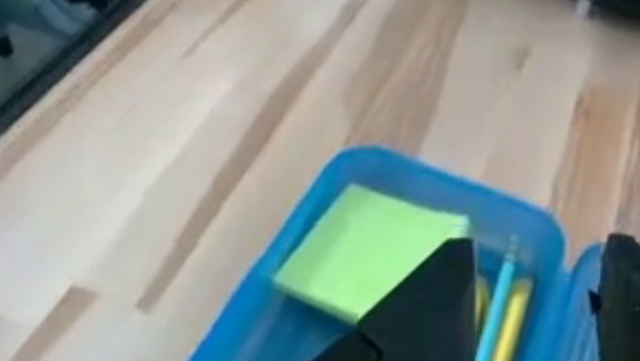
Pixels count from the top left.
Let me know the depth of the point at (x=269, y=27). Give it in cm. 55.1 centimetres
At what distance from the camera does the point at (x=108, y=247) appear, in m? 0.417 metres
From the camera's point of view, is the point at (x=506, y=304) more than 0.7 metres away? No
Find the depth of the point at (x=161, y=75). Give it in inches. 20.1 inches
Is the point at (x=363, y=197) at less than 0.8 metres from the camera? Yes
